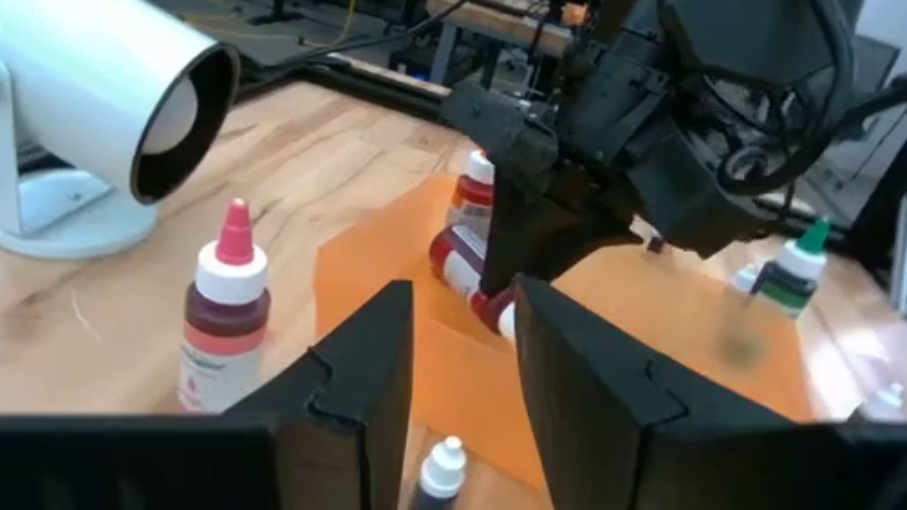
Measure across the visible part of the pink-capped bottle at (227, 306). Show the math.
Actual span ~ 3.2 cm
Endpoints: (187, 303), (268, 310)
Span in pixels = sqrt((268 - 187)**2 + (310 - 303)**2) = 81 px
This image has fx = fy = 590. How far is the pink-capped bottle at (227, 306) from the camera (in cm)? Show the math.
Depth = focal length * actual span / span in pixels = 590 * 3.2 / 81 = 23.3 cm
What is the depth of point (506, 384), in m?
0.270
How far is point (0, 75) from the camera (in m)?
0.296
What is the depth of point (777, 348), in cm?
36.2
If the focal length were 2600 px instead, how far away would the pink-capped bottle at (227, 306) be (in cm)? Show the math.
Depth = focal length * actual span / span in pixels = 2600 * 3.2 / 81 = 102.7 cm
